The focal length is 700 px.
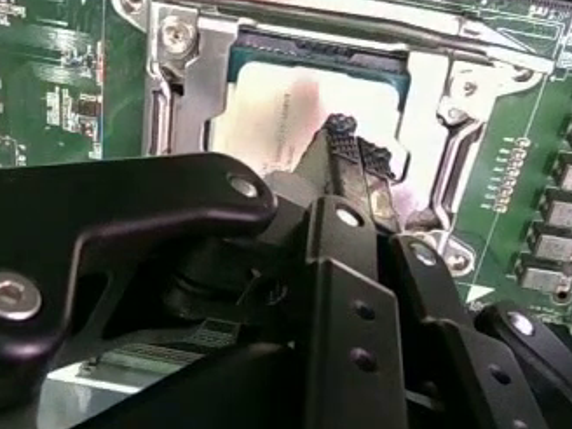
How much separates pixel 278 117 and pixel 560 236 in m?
0.079

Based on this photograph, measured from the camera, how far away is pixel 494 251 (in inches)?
7.47

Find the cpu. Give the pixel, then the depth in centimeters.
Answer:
[260,126], 16.9 centimeters

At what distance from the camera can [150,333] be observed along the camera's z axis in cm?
10.6

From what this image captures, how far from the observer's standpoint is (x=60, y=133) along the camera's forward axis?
0.603 feet

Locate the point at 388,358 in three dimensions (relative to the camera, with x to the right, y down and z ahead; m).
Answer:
(0.012, 0.018, 0.085)

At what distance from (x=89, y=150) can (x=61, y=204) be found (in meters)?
0.101

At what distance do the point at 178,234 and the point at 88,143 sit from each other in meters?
0.095

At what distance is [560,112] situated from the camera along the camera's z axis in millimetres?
168

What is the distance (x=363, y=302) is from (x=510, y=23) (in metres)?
0.094

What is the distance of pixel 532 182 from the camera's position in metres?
0.178

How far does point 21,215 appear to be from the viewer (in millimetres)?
84

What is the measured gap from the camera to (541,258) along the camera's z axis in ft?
0.610

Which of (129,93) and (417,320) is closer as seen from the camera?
(417,320)

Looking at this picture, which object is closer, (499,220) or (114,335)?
(114,335)

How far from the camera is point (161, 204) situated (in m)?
0.098

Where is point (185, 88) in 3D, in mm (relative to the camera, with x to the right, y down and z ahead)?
(-24, -30, 167)

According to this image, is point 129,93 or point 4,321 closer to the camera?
point 4,321
